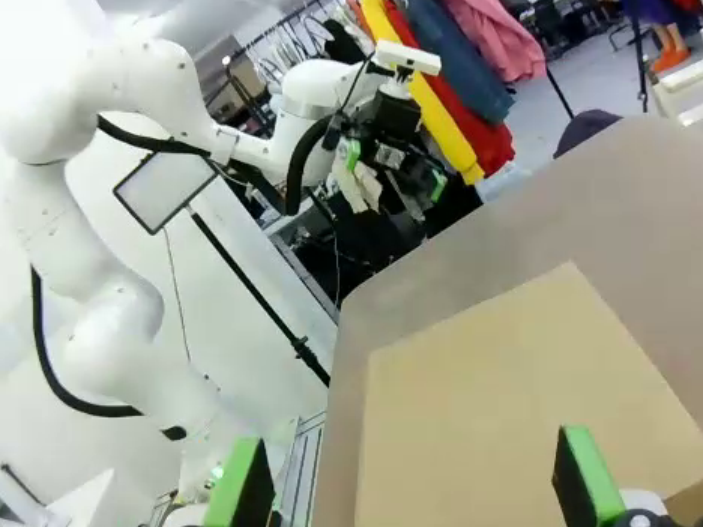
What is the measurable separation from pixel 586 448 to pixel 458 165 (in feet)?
5.496

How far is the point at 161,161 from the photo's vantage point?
39.29 inches

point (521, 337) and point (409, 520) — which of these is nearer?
point (409, 520)

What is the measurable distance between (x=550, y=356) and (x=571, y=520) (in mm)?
208

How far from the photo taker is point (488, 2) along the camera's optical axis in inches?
65.87

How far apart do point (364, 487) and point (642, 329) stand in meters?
0.269

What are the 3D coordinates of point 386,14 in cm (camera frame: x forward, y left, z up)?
(162.6, -10.0, 80.2)

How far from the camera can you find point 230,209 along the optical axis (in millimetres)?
1952

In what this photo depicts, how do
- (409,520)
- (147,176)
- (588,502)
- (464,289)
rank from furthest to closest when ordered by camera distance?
(147,176)
(464,289)
(409,520)
(588,502)

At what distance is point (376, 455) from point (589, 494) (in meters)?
0.218

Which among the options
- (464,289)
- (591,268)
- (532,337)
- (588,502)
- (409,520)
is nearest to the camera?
(588,502)

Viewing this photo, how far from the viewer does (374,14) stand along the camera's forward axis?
162.5 centimetres

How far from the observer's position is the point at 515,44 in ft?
5.713

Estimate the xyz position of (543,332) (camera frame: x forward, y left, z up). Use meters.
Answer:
(0.334, -0.123, -0.044)

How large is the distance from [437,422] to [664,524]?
223mm

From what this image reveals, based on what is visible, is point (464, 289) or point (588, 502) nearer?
point (588, 502)

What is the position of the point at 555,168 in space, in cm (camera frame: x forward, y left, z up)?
(83.1, -32.7, 15.6)

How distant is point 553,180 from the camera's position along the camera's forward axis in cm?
78.6

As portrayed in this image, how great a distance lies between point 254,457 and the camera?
129 millimetres

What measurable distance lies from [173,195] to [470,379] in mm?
836

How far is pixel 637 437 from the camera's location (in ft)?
0.714

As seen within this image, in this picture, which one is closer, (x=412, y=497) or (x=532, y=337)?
(x=412, y=497)

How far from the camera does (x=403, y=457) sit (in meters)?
0.294
